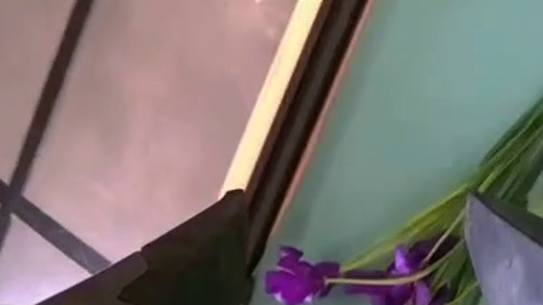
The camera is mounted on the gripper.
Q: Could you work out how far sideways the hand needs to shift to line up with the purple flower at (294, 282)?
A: Left 2.3 centimeters
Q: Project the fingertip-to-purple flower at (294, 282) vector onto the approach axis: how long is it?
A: Approximately 10.4 centimeters
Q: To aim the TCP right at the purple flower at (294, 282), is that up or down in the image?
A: Down
